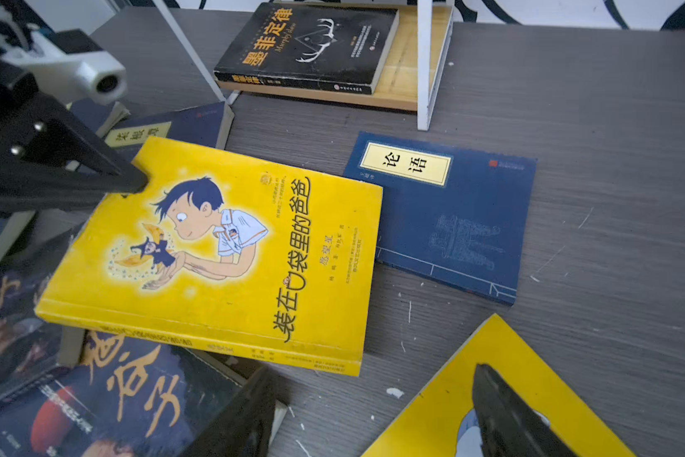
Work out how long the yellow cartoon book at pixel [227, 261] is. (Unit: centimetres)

Maybe 21.2 cm.

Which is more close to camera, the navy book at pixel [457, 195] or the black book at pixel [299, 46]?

The navy book is nearer the lens.

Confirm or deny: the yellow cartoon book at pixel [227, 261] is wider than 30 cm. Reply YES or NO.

NO.

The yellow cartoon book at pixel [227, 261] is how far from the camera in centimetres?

20.9 cm.

